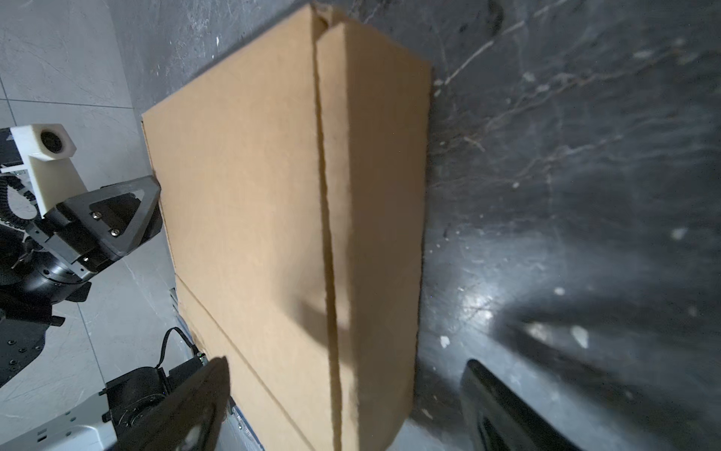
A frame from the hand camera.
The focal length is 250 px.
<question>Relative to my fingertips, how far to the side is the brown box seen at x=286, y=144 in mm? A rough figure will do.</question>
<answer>19 mm to the left</answer>
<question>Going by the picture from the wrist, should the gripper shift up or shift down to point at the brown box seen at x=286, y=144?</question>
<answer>up</answer>
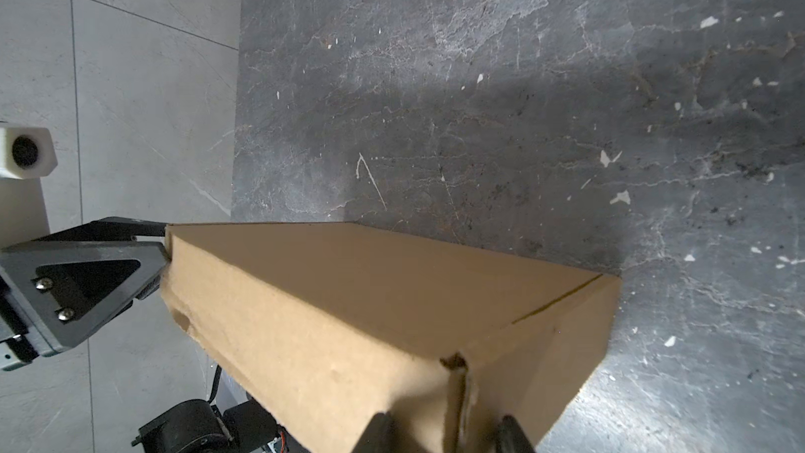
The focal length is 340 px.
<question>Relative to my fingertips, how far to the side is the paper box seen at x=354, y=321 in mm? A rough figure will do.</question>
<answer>27 mm to the left</answer>
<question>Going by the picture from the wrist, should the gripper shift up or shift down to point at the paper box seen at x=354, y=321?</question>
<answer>up</answer>
